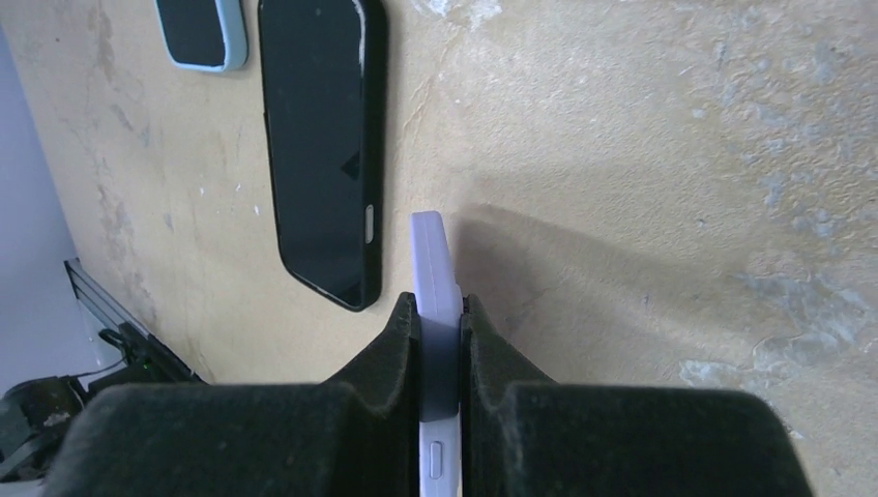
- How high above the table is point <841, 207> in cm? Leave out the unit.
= 0.0
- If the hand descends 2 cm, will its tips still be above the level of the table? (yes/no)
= yes
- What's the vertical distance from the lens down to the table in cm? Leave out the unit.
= 14.7
